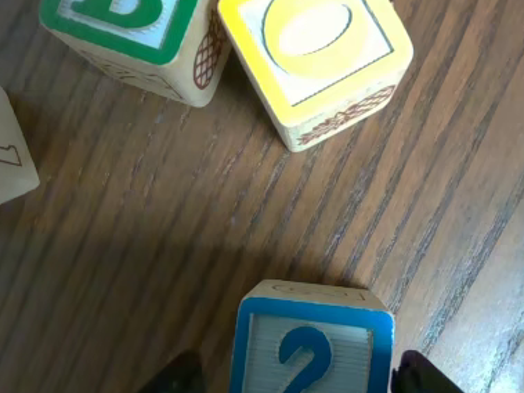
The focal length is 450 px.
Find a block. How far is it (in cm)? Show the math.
Pixel: (320, 38)
Edge pixels: (251, 77), (390, 4)
Apparent size = √((390 − 251)² + (77 − 4)²) = 157 px
Physical size ≈ 3.0 cm
Depth = focal length × physical size ÷ apparent size = 450 × 3.0 ÷ 157 = 8.6 cm
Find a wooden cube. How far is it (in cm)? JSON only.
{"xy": [134, 17], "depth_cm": 8.7}
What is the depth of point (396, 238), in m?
0.113
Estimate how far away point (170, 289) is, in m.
0.115
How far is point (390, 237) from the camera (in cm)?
11.3
